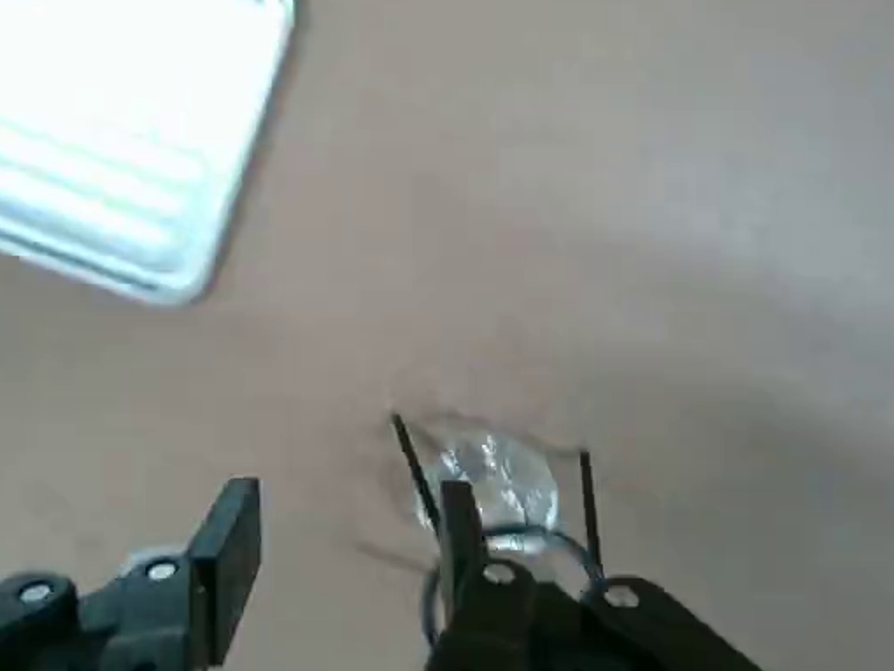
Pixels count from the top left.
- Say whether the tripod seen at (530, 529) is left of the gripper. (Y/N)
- N
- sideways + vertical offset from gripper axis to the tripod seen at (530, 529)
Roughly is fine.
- right: 4 in / down: 5 in
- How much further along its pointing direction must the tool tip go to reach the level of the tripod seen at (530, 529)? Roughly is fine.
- 10 in
